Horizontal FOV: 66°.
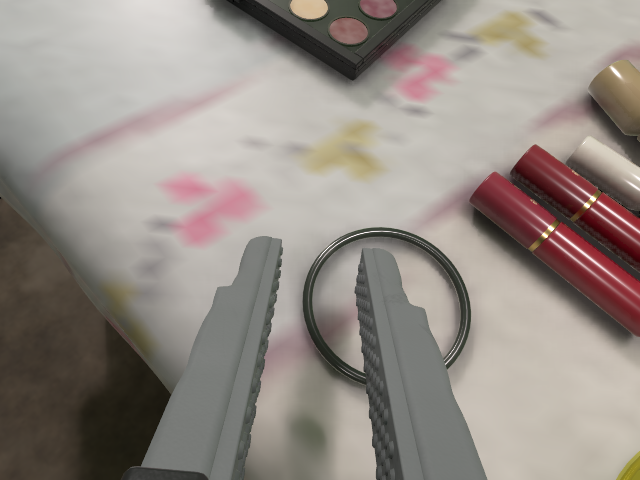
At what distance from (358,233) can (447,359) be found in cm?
6.2

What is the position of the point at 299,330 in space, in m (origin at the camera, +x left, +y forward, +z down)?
(0.008, 0.192, 0.035)

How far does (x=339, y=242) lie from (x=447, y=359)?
0.063 meters

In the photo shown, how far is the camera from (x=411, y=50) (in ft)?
0.880

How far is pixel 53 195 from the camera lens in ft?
0.715

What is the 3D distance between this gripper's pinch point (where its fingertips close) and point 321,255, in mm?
34

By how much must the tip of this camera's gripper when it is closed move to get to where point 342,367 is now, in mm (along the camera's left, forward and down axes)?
(-8, 14, 39)

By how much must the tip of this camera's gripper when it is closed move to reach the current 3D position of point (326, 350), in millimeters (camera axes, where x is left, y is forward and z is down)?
(-3, 16, 33)

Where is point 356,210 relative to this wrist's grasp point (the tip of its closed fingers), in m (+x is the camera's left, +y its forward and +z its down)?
(-0.016, 0.050, -0.022)

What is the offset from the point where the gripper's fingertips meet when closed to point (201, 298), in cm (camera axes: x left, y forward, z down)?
(4.7, 2.6, 1.5)

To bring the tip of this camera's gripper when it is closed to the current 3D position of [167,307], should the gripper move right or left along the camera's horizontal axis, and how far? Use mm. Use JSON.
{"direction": "left", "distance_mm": 60}

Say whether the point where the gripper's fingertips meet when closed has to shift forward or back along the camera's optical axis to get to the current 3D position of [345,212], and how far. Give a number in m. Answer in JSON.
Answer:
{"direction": "forward", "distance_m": 0.049}

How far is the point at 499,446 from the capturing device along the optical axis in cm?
17.8

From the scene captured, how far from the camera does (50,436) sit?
0.707m

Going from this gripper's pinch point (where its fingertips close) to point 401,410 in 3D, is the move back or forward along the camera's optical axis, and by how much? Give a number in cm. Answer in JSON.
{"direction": "back", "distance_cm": 7.5}

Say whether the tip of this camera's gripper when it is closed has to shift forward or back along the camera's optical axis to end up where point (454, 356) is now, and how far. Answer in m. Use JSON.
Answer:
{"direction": "forward", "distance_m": 0.019}

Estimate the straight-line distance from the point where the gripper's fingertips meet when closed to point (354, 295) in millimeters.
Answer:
38

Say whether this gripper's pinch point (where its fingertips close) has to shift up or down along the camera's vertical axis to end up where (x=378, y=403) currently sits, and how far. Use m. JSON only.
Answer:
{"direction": "down", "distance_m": 0.026}

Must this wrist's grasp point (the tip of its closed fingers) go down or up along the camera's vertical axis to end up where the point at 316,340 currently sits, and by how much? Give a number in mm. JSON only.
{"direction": "down", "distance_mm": 30}

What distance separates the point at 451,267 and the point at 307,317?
6.4cm
